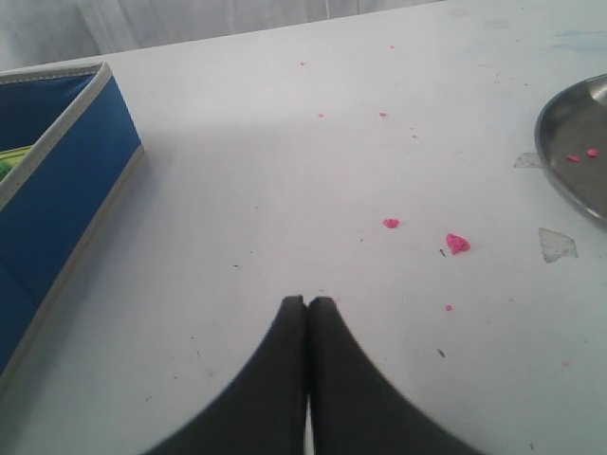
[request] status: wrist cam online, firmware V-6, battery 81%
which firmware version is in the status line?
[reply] The firmware version is V-6.
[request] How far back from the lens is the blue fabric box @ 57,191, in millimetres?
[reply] around 330mm
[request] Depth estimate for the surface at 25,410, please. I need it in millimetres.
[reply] around 264mm
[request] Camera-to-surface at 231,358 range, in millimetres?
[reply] around 273mm
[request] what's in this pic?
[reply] A white tabletop with scattered pink bits, part of a blue box on the left, part of a round dark metal dish on the right, and a dark gripper at the bottom.
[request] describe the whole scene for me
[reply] The view looks across a mostly bare white table with small bright pink bits and a few dark marks on it. A blue box with a pale rim and something green inside is cut off at the left edge, and a round dark metal dish with a couple of pink bits in it is cut off at the right. The dark pointed tip of the gripper sticks up from the bottom.
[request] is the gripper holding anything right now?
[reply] No, there's nothing in the gripper.
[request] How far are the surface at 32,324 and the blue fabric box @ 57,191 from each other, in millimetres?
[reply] around 91mm
